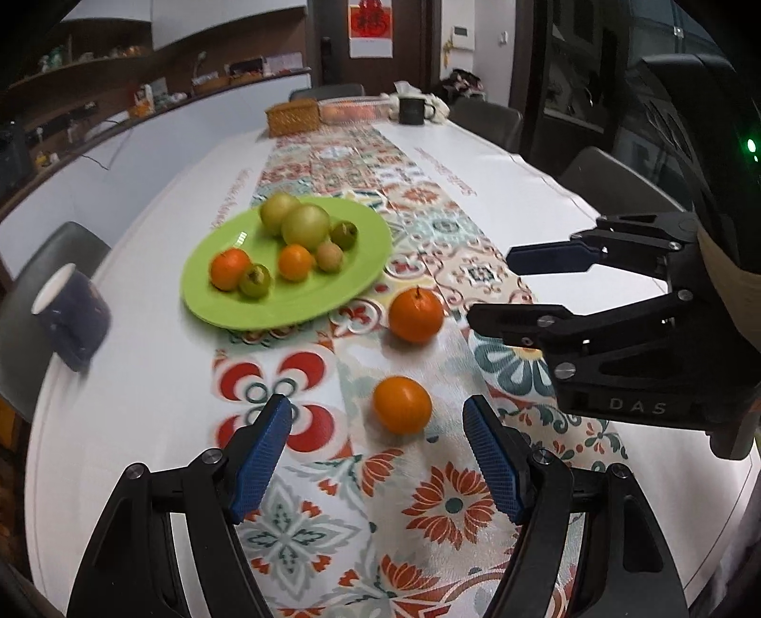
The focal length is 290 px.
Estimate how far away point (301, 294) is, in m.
0.25
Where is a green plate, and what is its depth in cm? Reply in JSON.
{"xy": [289, 303], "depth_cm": 23.0}
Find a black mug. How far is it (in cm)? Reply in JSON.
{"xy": [410, 106], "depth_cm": 72.0}
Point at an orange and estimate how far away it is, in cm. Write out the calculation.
Location: (403, 406)
Endpoints: (373, 405), (431, 405)
Span in pixels = 431 − 373 = 58 px
True span ≈ 3.4 cm
Distance from the camera = focal length × true span / span in pixels = 290 × 3.4 / 58 = 17.0 cm
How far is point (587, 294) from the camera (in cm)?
25.7
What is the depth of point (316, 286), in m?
0.25
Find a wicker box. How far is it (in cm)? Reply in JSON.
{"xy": [297, 117], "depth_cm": 70.0}
